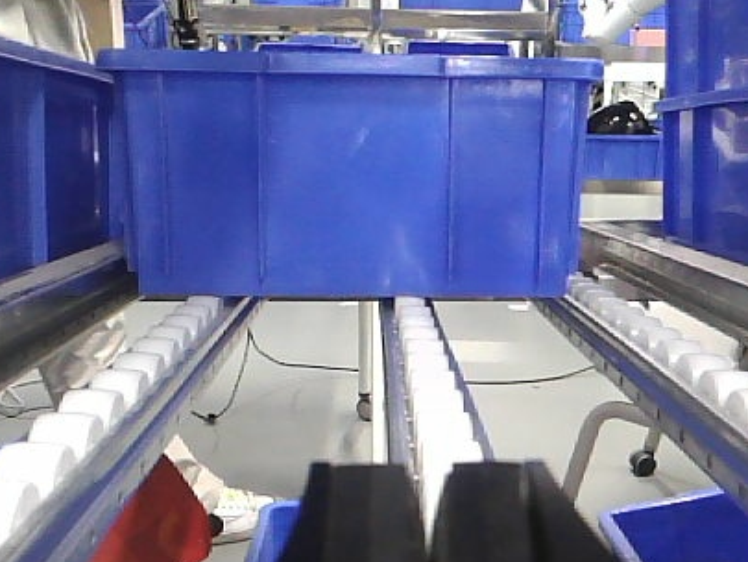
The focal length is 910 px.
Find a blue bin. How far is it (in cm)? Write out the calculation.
Location: (301, 174)
Opposite edges: (131, 170), (581, 181)
Size in pixels = sqrt((581 - 131)^2 + (181 - 170)^2) = 450 px
Real size: about 32.6 cm
Distance = focal length * real size / size in pixels = 910 * 32.6 / 450 = 65.9 cm
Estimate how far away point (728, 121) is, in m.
0.808
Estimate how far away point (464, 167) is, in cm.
65.6
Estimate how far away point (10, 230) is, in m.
0.612
